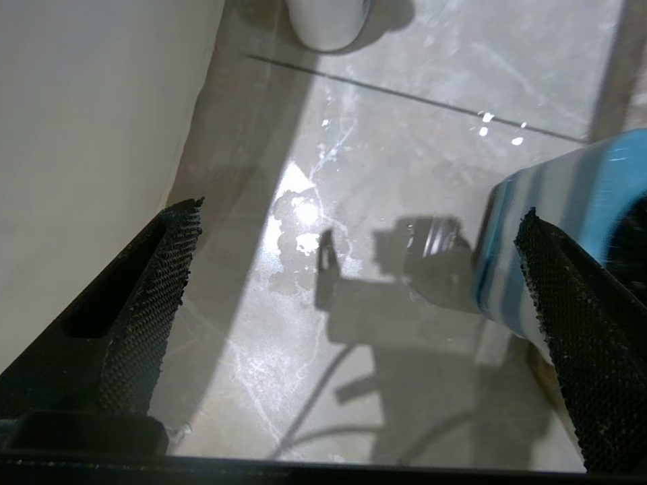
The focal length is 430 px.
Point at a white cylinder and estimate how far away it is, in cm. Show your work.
Location: (331, 25)
Opposite edges: (292, 25), (362, 25)
Span in the image = 362 - 292 = 70 px
Actual span: about 5.4 cm
Depth = focal length * actual span / span in the image = 430 * 5.4 / 70 = 33.2 cm
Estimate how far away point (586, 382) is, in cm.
8.6
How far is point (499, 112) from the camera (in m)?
0.352
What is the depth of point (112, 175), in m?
0.283
